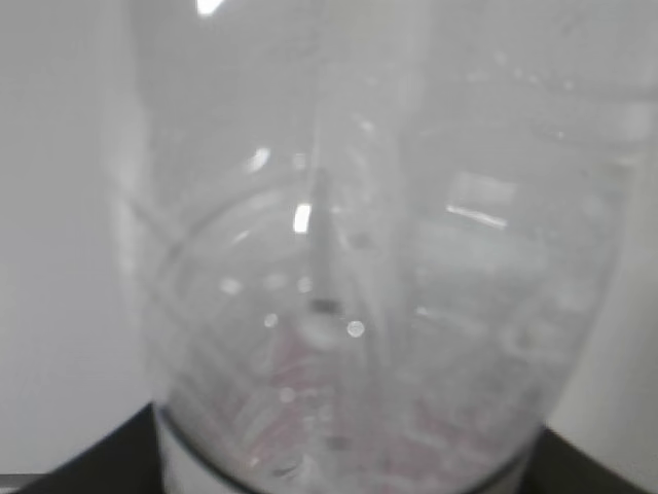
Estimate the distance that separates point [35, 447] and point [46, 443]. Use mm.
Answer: Roughly 7 millimeters.
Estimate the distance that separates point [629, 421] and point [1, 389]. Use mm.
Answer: Roughly 337 millimeters.
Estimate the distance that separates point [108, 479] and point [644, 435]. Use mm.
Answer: Roughly 179 millimeters.
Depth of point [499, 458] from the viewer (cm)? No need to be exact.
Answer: Somewhere near 8 centimeters.
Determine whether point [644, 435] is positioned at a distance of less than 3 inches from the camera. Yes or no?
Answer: no
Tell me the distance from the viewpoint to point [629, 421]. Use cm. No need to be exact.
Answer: The depth is 18 centimeters.
